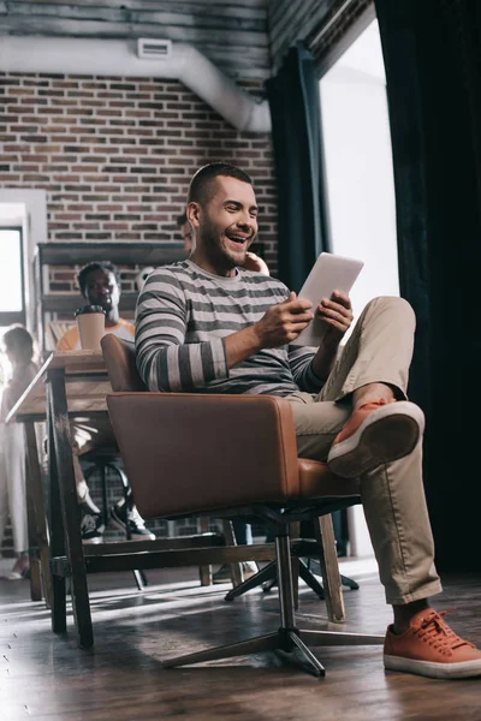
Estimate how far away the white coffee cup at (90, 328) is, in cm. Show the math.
Edges: (90, 305), (90, 351)
Actual size: about 15.9 cm
Size in pixels = 351 - 305 = 46 px
Focal length: about 980 px
Distance from the camera = focal length * actual size / size in pixels = 980 * 15.9 / 46 = 338.7 cm
